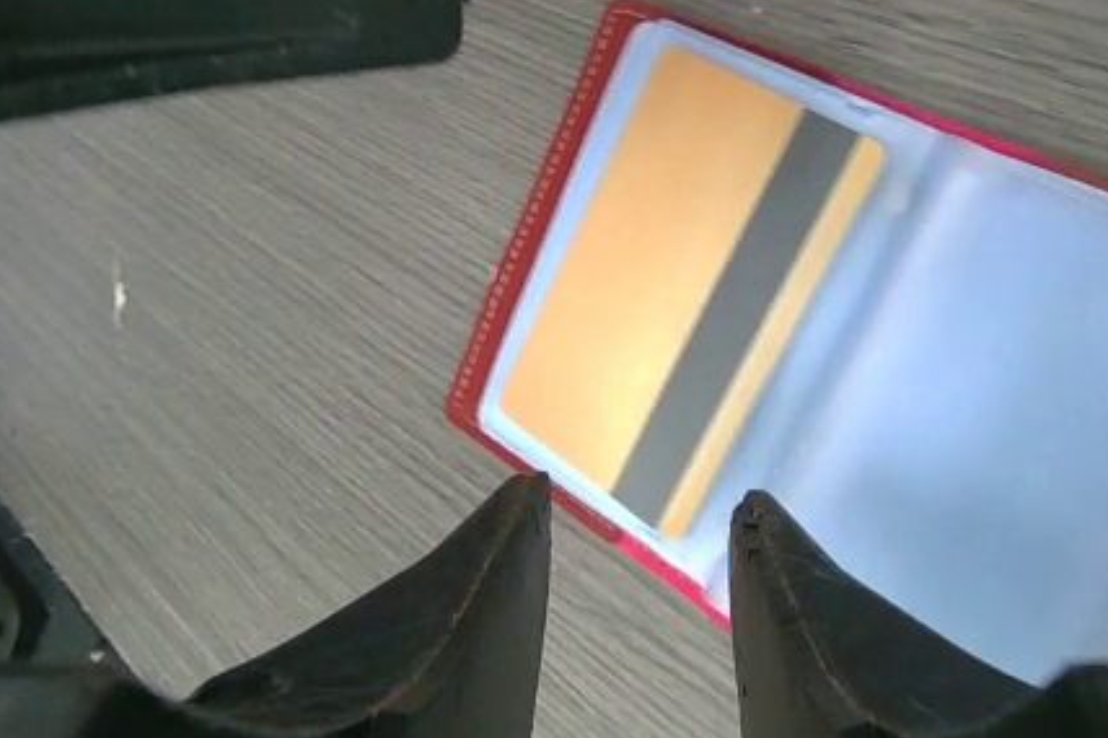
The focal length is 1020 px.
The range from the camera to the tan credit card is 19 cm.
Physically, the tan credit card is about 8 cm in length.
